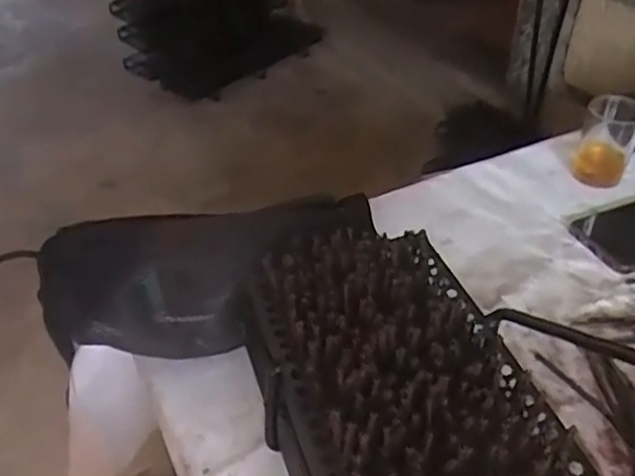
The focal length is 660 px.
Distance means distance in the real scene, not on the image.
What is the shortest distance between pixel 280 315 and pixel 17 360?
1.068m

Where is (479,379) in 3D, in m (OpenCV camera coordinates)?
(0.088, 0.077, 0.362)

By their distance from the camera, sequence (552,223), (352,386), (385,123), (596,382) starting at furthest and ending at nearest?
1. (385,123)
2. (552,223)
3. (596,382)
4. (352,386)

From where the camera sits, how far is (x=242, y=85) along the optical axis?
2.181 m

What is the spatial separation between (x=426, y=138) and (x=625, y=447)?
1.379 meters

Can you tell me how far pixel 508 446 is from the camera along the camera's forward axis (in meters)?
0.330

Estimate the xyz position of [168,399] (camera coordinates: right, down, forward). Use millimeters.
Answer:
(-105, 114, 475)

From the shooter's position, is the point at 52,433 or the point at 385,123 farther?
the point at 385,123

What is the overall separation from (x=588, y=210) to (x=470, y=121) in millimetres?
1022

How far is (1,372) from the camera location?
128.3 centimetres

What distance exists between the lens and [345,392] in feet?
1.166

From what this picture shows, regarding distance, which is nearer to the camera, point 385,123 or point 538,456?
point 538,456

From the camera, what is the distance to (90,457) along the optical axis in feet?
2.147

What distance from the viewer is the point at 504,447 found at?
1.082ft

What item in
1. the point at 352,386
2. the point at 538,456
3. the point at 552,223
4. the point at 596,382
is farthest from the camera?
the point at 552,223

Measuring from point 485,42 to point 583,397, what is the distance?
148.9 cm

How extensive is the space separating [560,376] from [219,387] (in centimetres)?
26.2

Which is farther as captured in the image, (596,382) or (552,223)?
(552,223)

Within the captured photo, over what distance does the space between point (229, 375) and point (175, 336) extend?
50 mm

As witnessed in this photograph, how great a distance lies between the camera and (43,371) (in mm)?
1265

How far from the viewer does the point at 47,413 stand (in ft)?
3.865

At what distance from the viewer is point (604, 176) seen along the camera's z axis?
2.394 feet

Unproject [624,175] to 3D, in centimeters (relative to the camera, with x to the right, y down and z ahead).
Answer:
(33.7, -6.9, 72.3)
